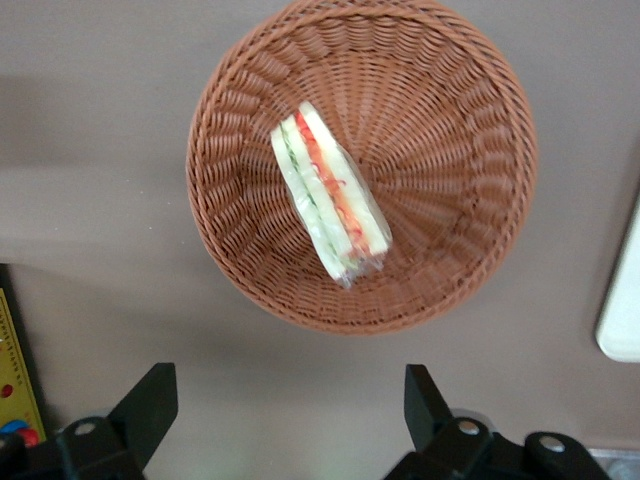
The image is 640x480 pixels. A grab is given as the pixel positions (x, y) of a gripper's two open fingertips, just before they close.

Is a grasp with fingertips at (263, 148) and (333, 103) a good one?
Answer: No

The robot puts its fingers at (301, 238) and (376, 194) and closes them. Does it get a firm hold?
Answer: Yes

